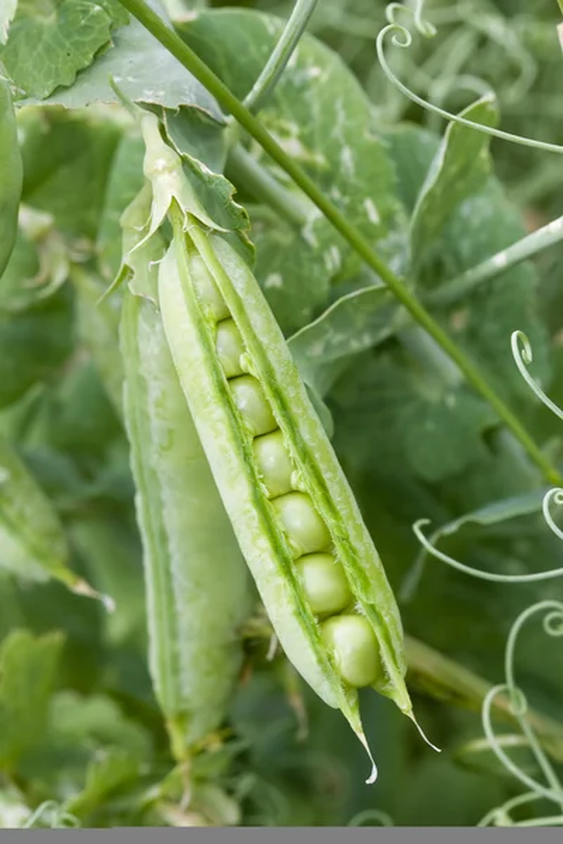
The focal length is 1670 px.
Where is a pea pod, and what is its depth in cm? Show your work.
Position in the image: (252, 491)
Edges: (172, 208), (375, 774)
Apparent size = sqrt((375 - 172)^2 + (774 - 208)^2) = 601 px
Physical size: about 8.0 cm
Distance from the camera = focal length * physical size / apparent size = 1670 * 8.0 / 601 = 22.2 cm
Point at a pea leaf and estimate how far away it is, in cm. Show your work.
Position in the image: (310, 141)
Edges: (265, 14), (327, 304)
Apparent size = sqrt((327 - 265)^2 + (304 - 14)^2) = 297 px
Physical size: about 5.2 cm
Distance from the camera = focal length * physical size / apparent size = 1670 * 5.2 / 297 = 29.2 cm
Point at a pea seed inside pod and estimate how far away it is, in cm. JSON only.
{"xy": [353, 649], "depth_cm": 22.0}
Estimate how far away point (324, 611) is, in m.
0.22
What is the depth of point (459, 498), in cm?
34.3
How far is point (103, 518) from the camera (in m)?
0.39
